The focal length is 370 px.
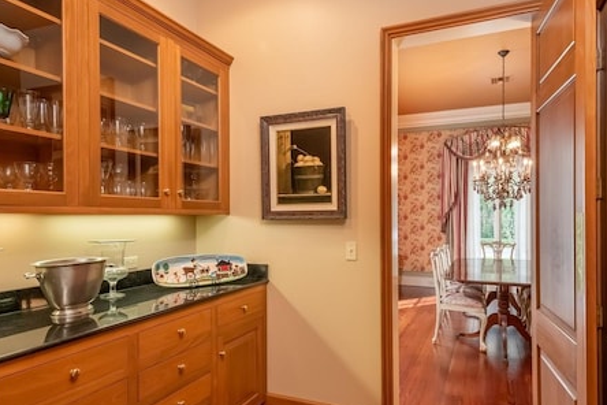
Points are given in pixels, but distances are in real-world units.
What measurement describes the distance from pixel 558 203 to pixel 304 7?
2.01 m

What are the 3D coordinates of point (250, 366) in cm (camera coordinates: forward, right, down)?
(243, -34, 108)

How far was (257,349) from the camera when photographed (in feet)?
8.25

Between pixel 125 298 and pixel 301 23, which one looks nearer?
pixel 125 298

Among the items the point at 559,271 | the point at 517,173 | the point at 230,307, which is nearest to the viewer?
the point at 559,271

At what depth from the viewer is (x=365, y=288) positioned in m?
2.33

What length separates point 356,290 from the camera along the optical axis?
236cm

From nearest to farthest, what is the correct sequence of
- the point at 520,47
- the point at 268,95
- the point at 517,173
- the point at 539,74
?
the point at 539,74 < the point at 268,95 < the point at 520,47 < the point at 517,173

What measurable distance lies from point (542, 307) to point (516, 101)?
459 centimetres

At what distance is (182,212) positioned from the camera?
236 centimetres

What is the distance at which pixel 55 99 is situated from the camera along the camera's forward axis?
5.77ft

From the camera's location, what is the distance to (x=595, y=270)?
1.22m

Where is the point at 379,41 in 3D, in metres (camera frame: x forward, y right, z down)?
(2.38, 0.48, -1.00)

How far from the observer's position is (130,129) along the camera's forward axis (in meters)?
2.15

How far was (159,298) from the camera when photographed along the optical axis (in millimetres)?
2031

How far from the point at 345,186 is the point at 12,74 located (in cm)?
171

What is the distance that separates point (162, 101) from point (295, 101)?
85 cm

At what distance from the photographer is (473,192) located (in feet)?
20.5

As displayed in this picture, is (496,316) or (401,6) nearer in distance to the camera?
(401,6)

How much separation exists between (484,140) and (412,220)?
5.93 ft

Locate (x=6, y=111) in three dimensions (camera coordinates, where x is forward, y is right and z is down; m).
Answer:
(1.63, -1.23, -0.37)

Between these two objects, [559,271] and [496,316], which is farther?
[496,316]

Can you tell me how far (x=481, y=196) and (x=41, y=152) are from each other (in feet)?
19.8
